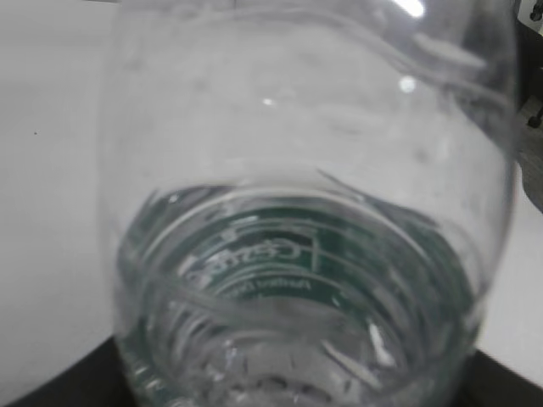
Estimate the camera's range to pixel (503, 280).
Approximately 229mm.

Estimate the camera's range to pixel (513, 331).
Approximately 205mm.

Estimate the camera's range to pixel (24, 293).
Approximately 168mm.

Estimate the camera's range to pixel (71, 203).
Approximately 209mm.

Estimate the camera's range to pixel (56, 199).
Approximately 209mm.

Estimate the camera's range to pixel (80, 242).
Approximately 192mm.

